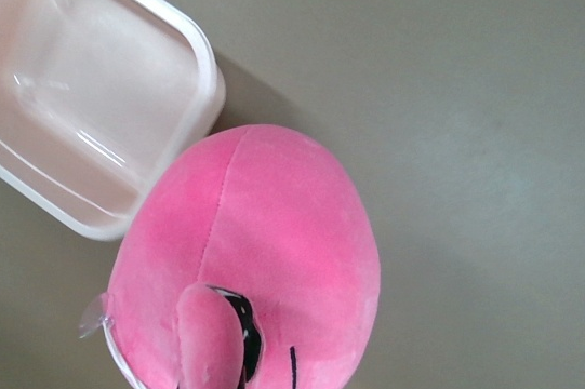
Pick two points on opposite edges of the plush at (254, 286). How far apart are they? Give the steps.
Physical span ≈ 12.7 cm
Edges: (121, 367), (368, 219)
Apparent span = √((368 - 121)² + (367 - 219)²) = 288 px
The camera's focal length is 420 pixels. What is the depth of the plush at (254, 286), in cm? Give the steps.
Depth = focal length × physical span / apparent span = 420 × 12.7 / 288 = 18.5 cm
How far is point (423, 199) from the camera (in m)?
0.476
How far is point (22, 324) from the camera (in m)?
0.661
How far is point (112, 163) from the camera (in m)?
0.550
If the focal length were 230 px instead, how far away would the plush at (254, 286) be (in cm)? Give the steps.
Depth = focal length × physical span / apparent span = 230 × 12.7 / 288 = 10.1 cm
